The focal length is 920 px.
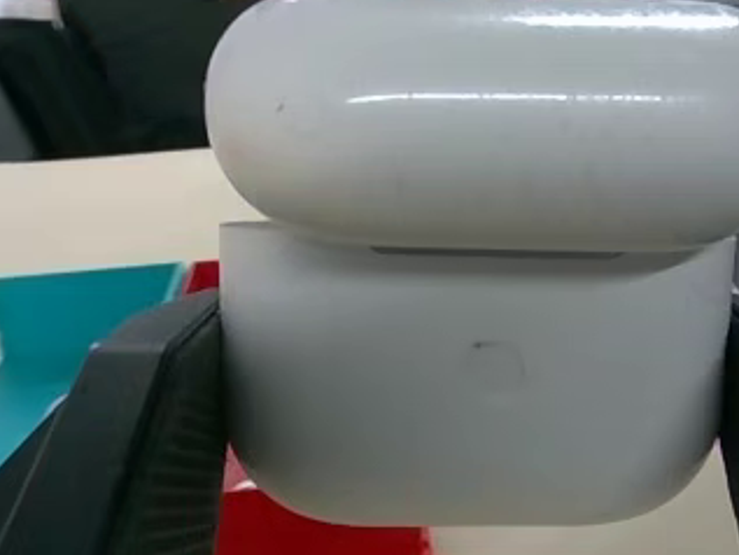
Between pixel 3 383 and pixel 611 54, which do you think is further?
pixel 3 383

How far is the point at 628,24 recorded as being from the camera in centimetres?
8.0

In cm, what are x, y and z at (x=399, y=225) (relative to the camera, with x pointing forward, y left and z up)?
(8.1, -0.3, 0.5)

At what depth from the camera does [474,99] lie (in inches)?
3.06

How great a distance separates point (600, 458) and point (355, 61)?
44mm

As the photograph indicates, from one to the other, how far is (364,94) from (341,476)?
3.7cm

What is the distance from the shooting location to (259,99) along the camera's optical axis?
8.0 centimetres

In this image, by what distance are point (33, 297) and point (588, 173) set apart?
32.2 centimetres

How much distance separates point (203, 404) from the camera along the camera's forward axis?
0.285 feet

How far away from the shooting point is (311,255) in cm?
8.6

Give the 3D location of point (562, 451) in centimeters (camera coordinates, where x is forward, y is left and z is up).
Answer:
(8.8, -1.8, -1.7)

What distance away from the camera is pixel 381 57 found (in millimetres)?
79

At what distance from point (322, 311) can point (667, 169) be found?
1.31 inches

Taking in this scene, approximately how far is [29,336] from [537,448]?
0.32 m

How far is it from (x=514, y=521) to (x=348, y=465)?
0.72 inches

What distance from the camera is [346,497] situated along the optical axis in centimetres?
9.2

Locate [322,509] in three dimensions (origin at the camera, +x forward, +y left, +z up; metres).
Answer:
(0.093, 0.005, -0.023)

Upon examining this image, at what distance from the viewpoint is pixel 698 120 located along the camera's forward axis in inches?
3.01

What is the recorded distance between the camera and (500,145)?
7.7 centimetres

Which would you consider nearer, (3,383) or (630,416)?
(630,416)
